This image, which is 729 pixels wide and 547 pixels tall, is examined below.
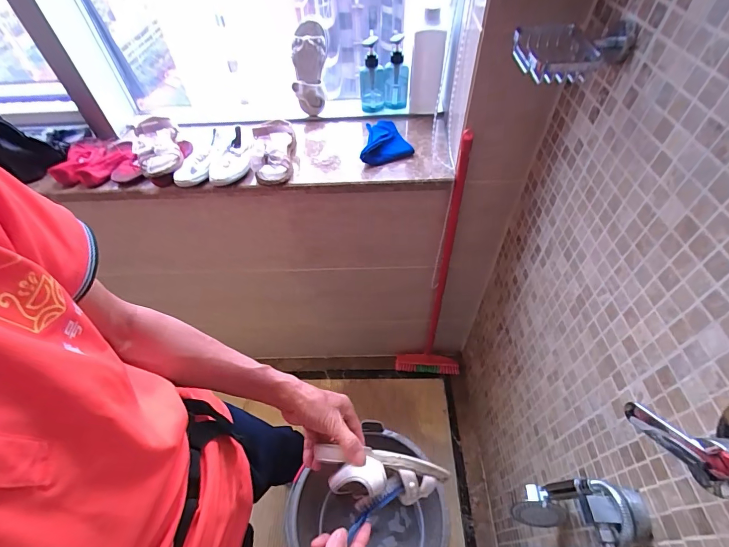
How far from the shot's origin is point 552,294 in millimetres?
663

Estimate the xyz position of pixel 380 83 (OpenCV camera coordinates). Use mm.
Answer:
(40, -465, 870)

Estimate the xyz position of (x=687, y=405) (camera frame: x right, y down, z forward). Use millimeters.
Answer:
(353, 144, 388)

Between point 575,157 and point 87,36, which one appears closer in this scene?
point 575,157

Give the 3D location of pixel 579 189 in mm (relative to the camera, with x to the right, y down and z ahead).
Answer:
(340, -133, 563)

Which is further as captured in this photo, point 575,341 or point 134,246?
point 134,246

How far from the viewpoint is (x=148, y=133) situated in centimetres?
72.6

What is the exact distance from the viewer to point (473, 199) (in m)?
0.836

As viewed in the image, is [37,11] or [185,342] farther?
[37,11]

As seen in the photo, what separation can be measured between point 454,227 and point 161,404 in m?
0.752

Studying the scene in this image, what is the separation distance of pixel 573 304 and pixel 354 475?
1.455ft

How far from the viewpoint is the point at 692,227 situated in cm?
37.2

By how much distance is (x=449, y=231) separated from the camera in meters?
0.918

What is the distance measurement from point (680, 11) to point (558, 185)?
0.922 feet

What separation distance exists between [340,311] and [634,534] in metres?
0.905

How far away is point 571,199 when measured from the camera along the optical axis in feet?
1.943

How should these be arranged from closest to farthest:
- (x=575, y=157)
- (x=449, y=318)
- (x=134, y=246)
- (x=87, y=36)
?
(x=575, y=157) < (x=87, y=36) < (x=134, y=246) < (x=449, y=318)

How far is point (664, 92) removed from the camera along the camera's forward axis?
0.393m

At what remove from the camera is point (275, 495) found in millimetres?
1182

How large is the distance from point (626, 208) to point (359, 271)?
2.258 ft

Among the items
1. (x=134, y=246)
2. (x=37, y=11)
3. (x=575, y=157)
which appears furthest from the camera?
(x=134, y=246)

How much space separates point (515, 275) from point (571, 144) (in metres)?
0.344

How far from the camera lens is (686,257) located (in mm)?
379
